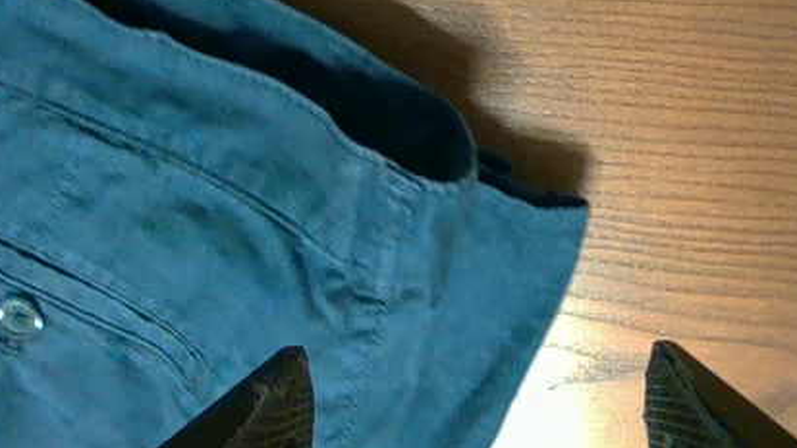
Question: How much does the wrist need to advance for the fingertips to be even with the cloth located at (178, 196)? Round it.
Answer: Approximately 12 cm.

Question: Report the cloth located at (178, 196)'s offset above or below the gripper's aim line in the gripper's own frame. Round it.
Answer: Down 3 cm.

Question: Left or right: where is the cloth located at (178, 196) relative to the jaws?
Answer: Left.

